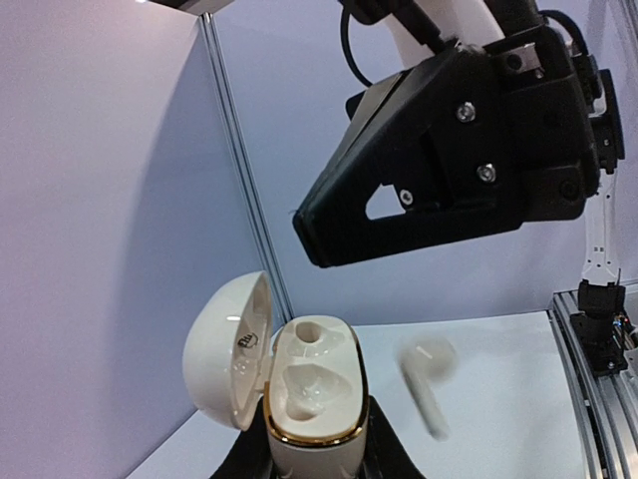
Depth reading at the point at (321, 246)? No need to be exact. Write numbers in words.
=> nine centimetres
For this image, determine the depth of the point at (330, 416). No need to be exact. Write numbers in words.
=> six centimetres
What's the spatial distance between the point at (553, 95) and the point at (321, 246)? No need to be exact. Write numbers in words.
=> nine centimetres
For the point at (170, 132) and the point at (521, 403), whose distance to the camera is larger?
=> the point at (170, 132)
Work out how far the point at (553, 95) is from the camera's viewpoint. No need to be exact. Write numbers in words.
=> nine centimetres
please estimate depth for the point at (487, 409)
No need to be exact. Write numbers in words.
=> forty-four centimetres
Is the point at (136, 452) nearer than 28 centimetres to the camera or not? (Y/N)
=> N
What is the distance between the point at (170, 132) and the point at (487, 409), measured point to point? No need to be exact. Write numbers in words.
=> eighty-two centimetres
